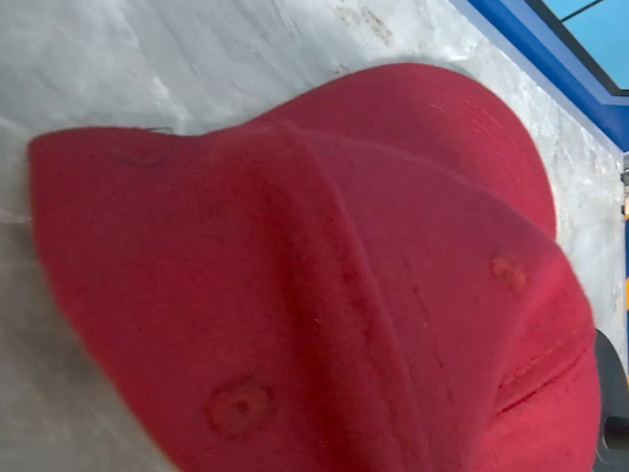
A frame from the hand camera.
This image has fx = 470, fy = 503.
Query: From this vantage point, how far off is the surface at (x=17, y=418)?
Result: approximately 5.0 inches
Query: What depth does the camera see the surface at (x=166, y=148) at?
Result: approximately 5.8 inches
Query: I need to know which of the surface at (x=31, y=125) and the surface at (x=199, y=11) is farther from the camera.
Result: the surface at (x=199, y=11)
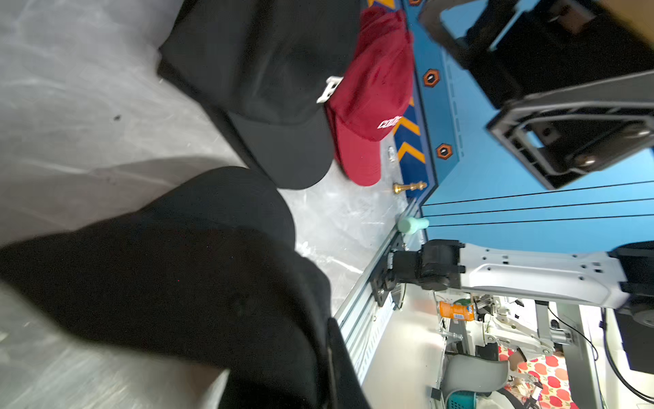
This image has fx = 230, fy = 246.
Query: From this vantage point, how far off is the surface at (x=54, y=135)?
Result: approximately 5.7 inches
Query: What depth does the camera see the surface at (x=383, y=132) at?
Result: approximately 15.4 inches
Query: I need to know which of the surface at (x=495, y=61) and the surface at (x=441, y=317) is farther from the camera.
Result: the surface at (x=441, y=317)
